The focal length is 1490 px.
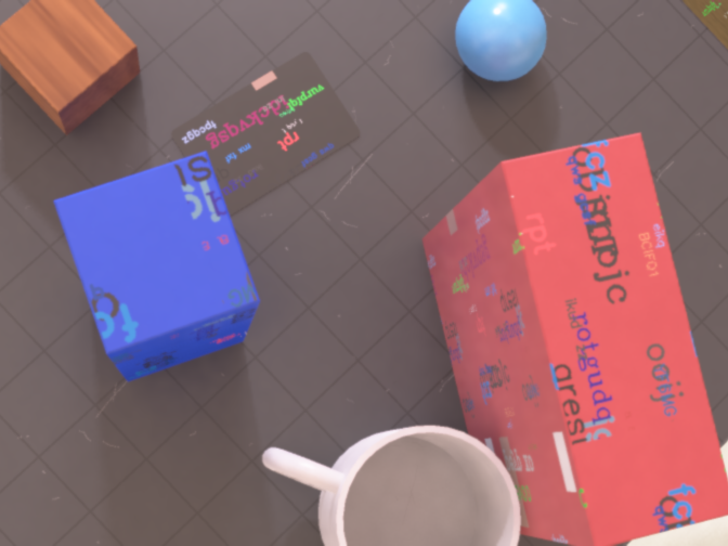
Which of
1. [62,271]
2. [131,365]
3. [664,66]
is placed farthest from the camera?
[664,66]

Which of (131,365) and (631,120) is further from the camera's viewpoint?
(631,120)

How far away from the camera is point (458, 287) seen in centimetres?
72.0

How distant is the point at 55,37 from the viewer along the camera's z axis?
72.8cm

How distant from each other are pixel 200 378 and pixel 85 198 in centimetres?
20.6

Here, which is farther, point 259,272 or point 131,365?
point 259,272

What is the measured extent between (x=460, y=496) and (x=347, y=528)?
61 millimetres

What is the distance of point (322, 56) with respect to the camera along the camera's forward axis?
79.4 centimetres

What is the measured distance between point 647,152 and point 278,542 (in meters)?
0.288

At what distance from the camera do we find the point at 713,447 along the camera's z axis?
580 mm

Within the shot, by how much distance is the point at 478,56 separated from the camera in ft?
2.517

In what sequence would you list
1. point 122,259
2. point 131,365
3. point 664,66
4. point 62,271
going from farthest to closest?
1. point 664,66
2. point 62,271
3. point 131,365
4. point 122,259

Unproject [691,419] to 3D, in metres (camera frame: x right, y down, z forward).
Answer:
(0.129, 0.058, 0.581)

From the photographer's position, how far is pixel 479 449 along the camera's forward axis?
680 millimetres

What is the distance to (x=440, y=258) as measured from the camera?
29.50 inches

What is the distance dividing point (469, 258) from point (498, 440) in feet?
0.297

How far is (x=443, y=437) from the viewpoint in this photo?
0.705m

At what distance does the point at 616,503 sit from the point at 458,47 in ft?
0.971

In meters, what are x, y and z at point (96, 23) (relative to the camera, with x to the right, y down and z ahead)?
(-0.131, -0.122, 0.731)

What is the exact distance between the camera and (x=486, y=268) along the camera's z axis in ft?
2.134

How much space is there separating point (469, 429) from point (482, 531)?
0.055m

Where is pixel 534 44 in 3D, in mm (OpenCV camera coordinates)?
(88, -118, 766)
